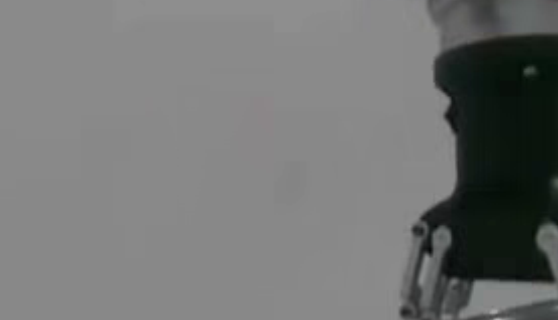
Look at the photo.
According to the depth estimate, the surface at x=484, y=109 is 32.7 centimeters from the camera.
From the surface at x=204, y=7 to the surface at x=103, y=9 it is 10.3 centimeters.
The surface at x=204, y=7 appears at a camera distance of 69.4 centimeters.
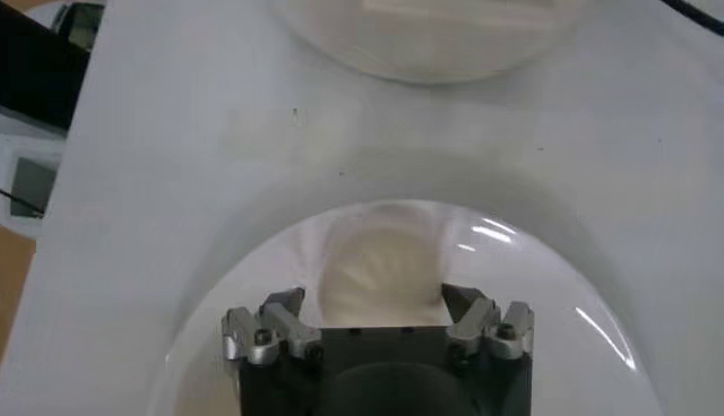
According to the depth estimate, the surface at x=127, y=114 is 28.0 centimeters from the camera.
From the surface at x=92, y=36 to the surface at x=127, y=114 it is 87.7 centimeters.
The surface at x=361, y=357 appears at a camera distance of 14.7 centimeters.
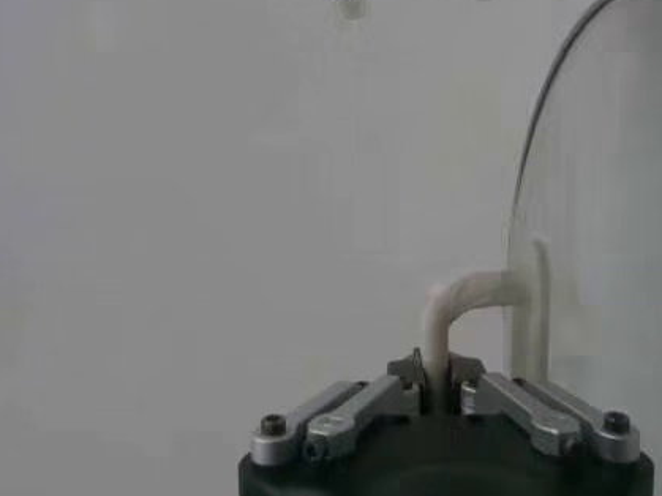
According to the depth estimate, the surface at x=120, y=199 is 60.2 centimeters from the camera.
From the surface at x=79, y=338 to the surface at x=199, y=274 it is 15.0 centimeters.
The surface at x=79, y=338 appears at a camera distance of 60.7 centimeters.
